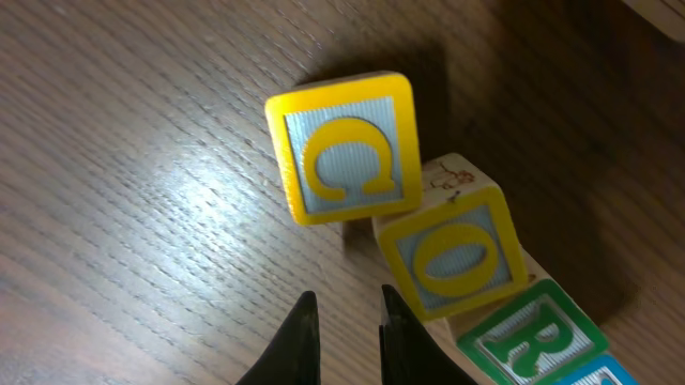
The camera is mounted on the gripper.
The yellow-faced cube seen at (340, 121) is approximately 0.030 metres in width.
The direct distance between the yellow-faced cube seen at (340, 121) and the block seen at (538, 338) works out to 0.075 metres.
